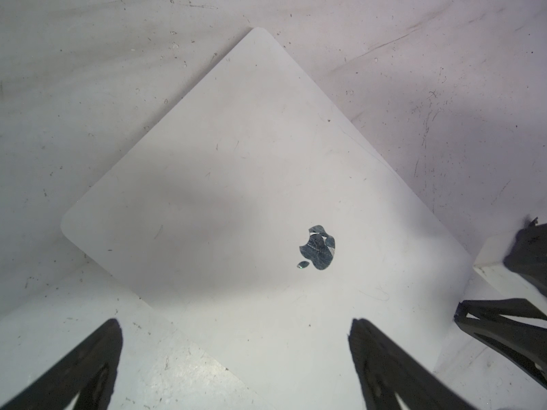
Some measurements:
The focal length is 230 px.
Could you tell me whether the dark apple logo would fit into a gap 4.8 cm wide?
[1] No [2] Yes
2
